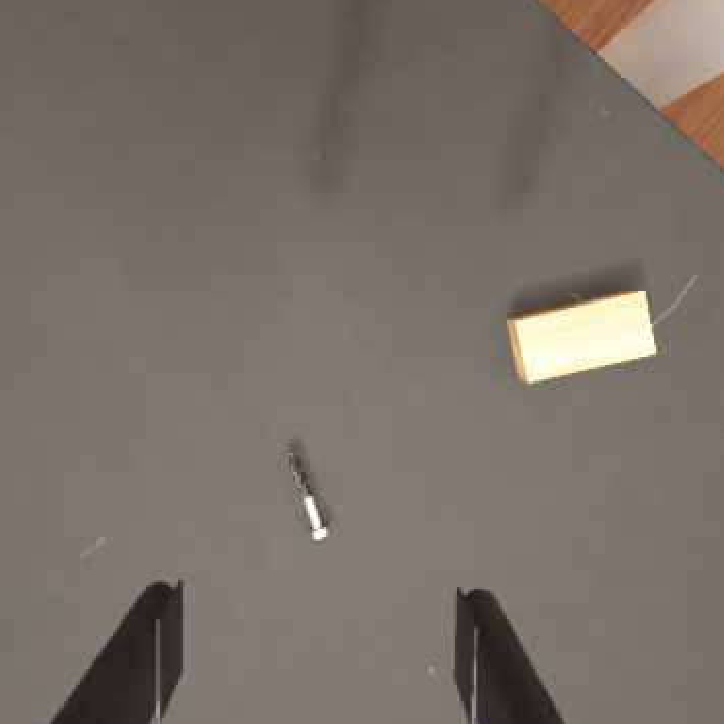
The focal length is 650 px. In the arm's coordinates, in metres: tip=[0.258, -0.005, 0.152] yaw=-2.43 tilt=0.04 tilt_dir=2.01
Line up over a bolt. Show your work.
Bolt: at (308, 501)
Spot straight below the gripper: (331, 468)
Offset right in the image: about -0.008 m
Offset up in the image: about -0.011 m
Image right, in the arm's axes = (cos(yaw), sin(yaw)) = (cos(-2.43), sin(-2.43)) = (-0.757, -0.653)
Image up, in the arm's axes = (-sin(yaw), cos(yaw)) = (0.653, -0.757)
Move = offset right * image right + offset up * image up = -0.008 * (-0.757, -0.653) + (-0.011) * (0.653, -0.757) = (-0.001, 0.014) m
Goal = tip + move = (0.258, -0.005) + (-0.001, 0.014) = (0.257, 0.009) m
Distance to move = sqrt((-0.001)^2 + 0.014^2) = 0.014 m
Lined up to begin with (within 0.02 m)? 0.014 < 0.02, so yes
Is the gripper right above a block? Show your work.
Block: at (581, 335)
Spot straight below the gripper: (331, 468)
Offset right in the image: about 0.095 m
Offset up in the image: about 0.058 m
Image right, in the arm's axes = (cos(yaw), sin(yaw)) = (cos(-2.43), sin(-2.43)) = (-0.757, -0.653)
Image up, in the arm's axes = (-sin(yaw), cos(yaw)) = (0.653, -0.757)
Move = offset right * image right + offset up * image up = 0.095 * (-0.757, -0.653) + 0.058 * (0.653, -0.757) = (-0.034, -0.106) m
Goal = tip + move = (0.258, -0.005) + (-0.034, -0.106) = (0.224, -0.111) m
Distance to move = sqrt((-0.034)^2 + (-0.106)^2) = 0.111 m
Lined up (within 0.02 m)? 0.111 >= 0.02, so no
